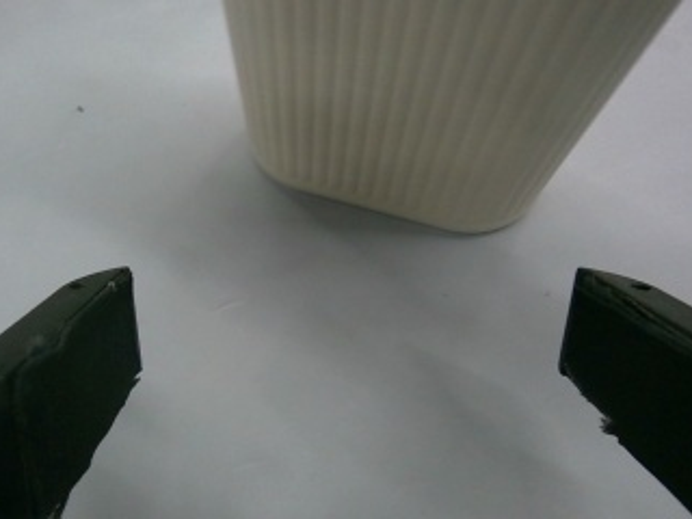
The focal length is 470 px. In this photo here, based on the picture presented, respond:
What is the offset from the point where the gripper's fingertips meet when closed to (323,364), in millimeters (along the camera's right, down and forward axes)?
(-6, 22, 16)

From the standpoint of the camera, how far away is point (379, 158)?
131 millimetres

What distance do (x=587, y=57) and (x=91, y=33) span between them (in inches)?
7.34

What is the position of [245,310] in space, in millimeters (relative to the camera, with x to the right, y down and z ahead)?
(-29, 15, 134)

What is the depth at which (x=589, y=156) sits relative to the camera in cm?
16.8

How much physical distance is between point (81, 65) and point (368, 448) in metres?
0.18

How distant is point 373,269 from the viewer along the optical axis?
143 mm

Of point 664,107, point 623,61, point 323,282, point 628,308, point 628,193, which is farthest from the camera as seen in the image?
point 664,107

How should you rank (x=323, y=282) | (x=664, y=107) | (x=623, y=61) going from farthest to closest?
(x=664, y=107), (x=323, y=282), (x=623, y=61)

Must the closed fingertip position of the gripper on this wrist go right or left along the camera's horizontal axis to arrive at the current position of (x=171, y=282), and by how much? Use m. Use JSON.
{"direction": "left", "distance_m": 0.052}

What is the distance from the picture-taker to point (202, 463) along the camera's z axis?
0.12m

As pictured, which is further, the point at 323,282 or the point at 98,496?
the point at 323,282

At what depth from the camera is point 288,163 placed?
14.2 cm

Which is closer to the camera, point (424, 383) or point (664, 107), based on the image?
point (424, 383)

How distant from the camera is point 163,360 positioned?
0.414 feet

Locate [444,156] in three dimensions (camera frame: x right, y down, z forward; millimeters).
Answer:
(25, -27, 124)

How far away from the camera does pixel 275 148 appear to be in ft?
0.46

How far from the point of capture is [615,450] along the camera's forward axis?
12.3 centimetres

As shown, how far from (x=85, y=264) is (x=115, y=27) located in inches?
4.46

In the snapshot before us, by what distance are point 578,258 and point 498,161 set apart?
0.159ft

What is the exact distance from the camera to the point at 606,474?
0.395 ft

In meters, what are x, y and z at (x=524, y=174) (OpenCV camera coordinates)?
(0.046, -0.022, 0.127)

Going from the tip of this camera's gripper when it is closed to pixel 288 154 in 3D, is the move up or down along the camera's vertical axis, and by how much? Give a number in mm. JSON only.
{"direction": "up", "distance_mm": 37}

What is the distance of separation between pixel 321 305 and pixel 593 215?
0.305ft

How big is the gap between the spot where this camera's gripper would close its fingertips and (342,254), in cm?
3.3

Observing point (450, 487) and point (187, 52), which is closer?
point (450, 487)

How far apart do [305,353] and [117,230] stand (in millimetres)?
72
